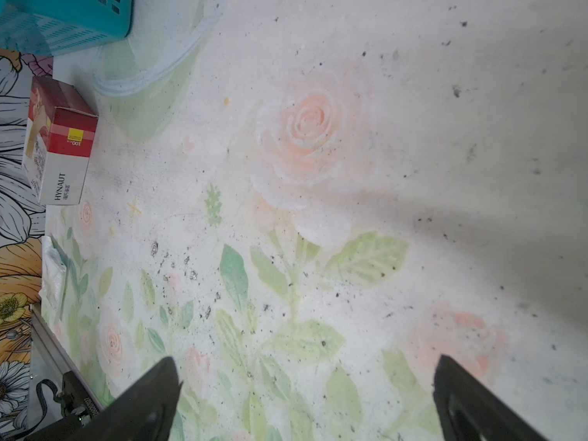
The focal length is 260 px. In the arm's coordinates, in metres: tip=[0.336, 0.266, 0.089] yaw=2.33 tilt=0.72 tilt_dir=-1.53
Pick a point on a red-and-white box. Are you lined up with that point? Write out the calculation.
Red-and-white box: at (63, 121)
Where the gripper would land if it went straight down: (372, 309)
Gap right in the image ≈ -0.381 m
Gap up in the image ≈ 0.165 m
Image right, in the arm's axes = (cos(yaw), sin(yaw)) = (cos(2.33), sin(2.33)) = (-0.688, 0.725)
Image up, in the arm's axes = (-sin(yaw), cos(yaw)) = (-0.725, -0.688)
Move = gap right × image right + gap up × image up = -0.381 × (-0.688, 0.725) + 0.165 × (-0.725, -0.688) = (0.143, -0.390) m
New position = tip + move = (0.336, 0.266) + (0.143, -0.390) = (0.479, -0.124) m
Length of the move = √(0.143² + (-0.390)²) = 0.415 m
Lined up (within 0.02 m)? 0.415 ≥ 0.02, so no
